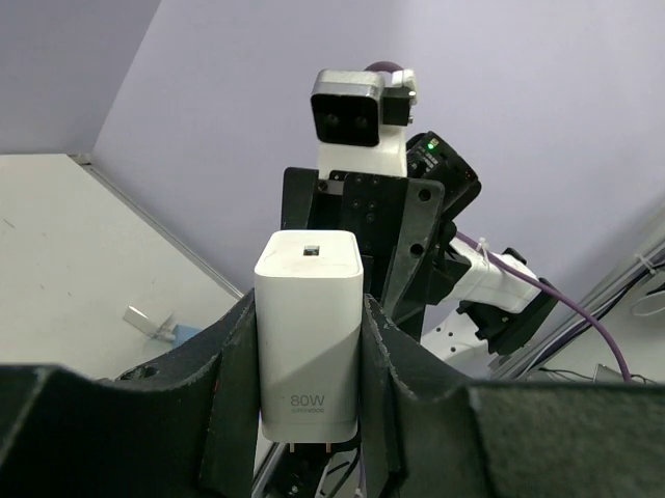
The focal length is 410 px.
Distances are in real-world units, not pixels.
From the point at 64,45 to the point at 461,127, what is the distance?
71.3cm

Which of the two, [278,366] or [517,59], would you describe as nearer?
[278,366]

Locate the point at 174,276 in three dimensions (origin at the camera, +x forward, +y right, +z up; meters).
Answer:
(0.774, -0.299, -0.047)

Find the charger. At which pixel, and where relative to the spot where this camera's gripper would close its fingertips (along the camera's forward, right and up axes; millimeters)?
[310,363], offset (-37, 0, -13)

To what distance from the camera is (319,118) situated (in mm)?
252

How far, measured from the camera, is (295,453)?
61.0cm

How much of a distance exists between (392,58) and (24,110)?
2.179 ft

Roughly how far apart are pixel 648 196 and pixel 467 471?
862 millimetres

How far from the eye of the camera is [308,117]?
0.797 metres

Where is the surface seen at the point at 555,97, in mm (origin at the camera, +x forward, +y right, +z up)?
(698, 389, 269)

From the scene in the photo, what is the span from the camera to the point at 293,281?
10.8 centimetres

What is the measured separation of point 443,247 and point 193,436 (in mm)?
318

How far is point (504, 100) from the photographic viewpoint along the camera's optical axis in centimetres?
71.8

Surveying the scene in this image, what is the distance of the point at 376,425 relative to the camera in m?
0.082

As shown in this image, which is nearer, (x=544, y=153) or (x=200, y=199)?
(x=544, y=153)

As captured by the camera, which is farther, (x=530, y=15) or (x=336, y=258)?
(x=530, y=15)

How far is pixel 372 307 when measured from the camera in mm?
124

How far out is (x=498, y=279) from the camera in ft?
1.488
